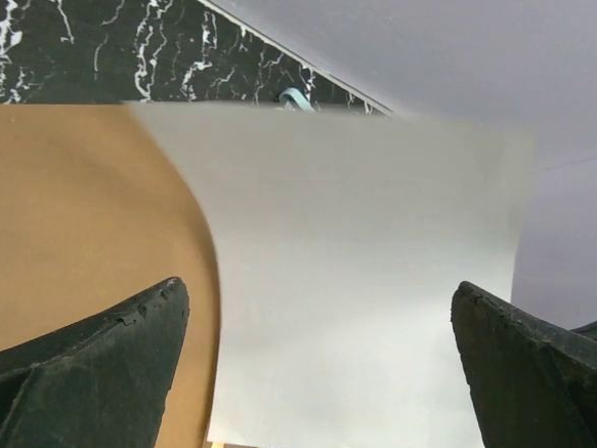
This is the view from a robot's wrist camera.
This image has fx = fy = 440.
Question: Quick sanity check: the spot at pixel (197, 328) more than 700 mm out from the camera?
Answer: no

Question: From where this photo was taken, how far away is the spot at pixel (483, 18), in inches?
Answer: The spot at pixel (483, 18) sits about 20.4 in away.

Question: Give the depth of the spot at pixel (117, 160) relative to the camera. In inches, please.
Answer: The camera is 18.1 in from the spot at pixel (117, 160).

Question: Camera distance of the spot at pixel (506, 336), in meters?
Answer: Maybe 0.101 m.

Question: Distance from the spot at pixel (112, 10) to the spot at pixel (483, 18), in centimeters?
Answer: Best guess: 41.8 cm.

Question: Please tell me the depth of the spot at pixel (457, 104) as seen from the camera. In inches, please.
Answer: Approximately 27.9 in.

